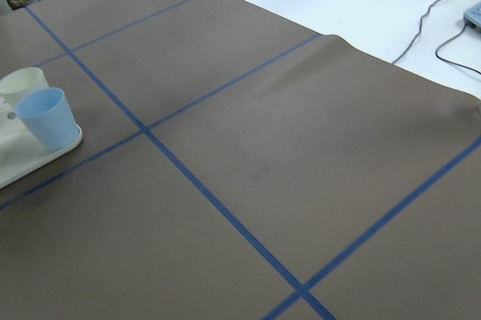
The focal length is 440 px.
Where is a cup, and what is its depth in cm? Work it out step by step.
Position in the image: (43, 111)
Edge pixels: (35, 91), (59, 149)
Apparent size = sqrt((59 - 35)^2 + (149 - 91)^2) = 63 px
Actual size: about 9.9 cm
Distance = focal length * actual size / apparent size = 440 * 9.9 / 63 = 69.1 cm
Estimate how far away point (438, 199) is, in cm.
53.7
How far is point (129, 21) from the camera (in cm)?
106.7
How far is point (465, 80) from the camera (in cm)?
87.5
